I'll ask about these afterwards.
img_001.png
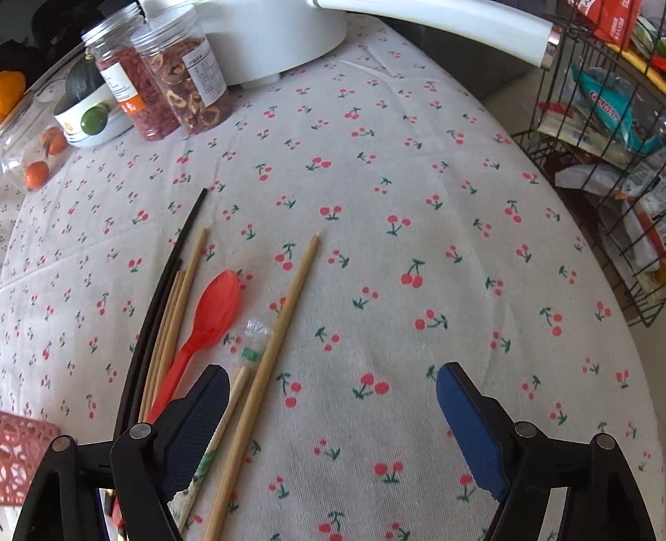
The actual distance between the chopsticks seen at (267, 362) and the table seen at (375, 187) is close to 5 inches.
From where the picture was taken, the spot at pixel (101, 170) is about 10 inches away.
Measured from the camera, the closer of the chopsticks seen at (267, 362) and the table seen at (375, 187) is the chopsticks.
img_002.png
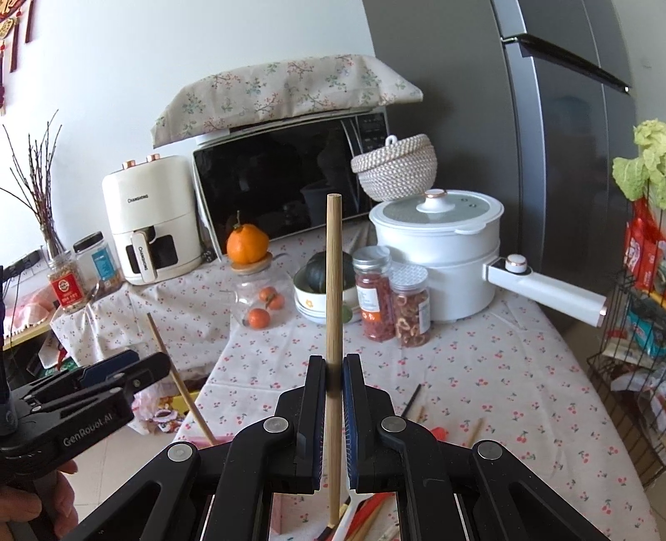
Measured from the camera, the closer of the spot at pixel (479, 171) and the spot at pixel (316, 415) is the spot at pixel (316, 415).
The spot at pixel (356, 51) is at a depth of 34 inches.
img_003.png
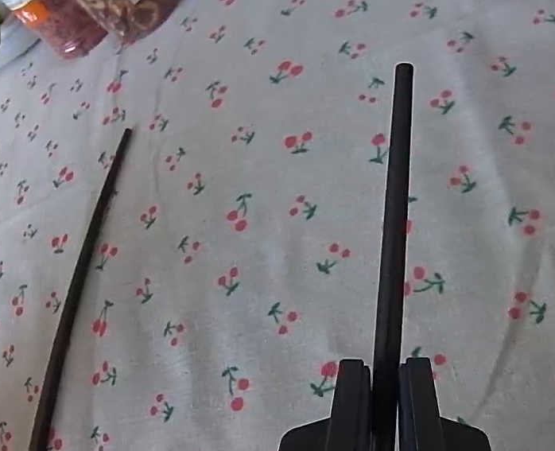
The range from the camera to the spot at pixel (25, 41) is 17 inches.
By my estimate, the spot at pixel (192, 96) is 12 inches from the camera.
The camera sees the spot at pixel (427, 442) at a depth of 3 inches.
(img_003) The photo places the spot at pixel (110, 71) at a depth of 14 inches.
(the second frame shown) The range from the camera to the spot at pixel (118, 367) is 7 inches.
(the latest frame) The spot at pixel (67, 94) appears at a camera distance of 15 inches.
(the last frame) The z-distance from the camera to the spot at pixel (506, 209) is 8 inches.
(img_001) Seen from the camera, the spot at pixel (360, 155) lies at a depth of 8 inches.
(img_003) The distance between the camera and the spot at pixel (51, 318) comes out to 12 inches.
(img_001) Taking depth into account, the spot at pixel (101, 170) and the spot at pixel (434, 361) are 15 inches apart.
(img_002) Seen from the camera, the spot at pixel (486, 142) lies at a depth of 24 inches.
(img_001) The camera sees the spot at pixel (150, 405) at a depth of 6 inches.
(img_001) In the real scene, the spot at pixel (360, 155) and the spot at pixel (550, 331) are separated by 7 inches, point to point.
